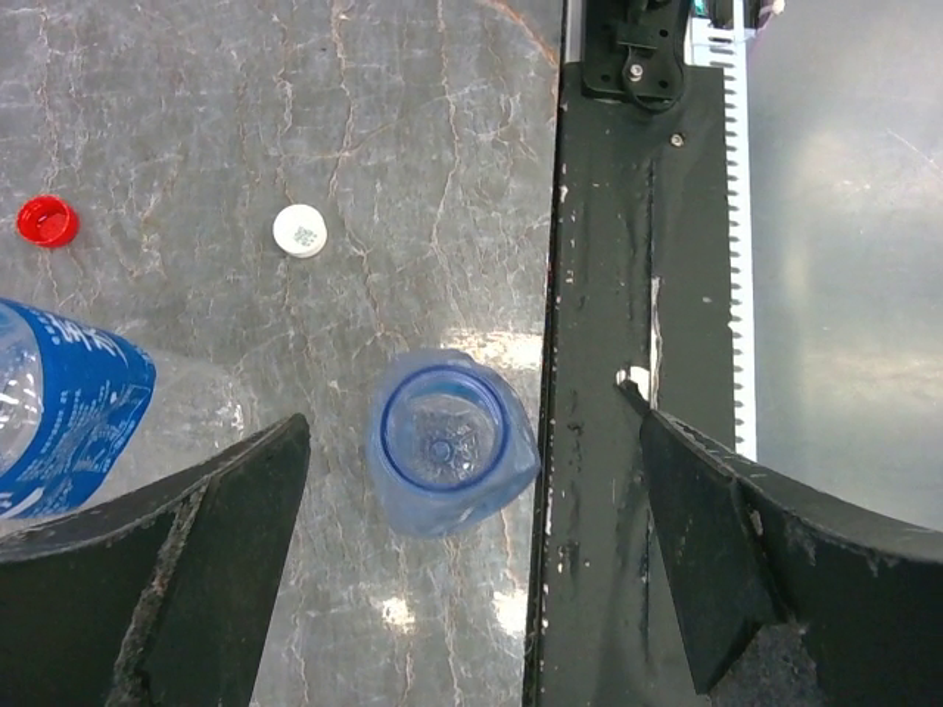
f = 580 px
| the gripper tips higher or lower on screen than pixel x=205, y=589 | Higher. |
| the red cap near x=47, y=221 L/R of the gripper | Left. |
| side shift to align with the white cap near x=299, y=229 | Left: 10.8 centimeters. |
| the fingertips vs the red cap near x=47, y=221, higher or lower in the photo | Lower. |
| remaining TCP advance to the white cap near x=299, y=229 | 20.3 centimeters. |
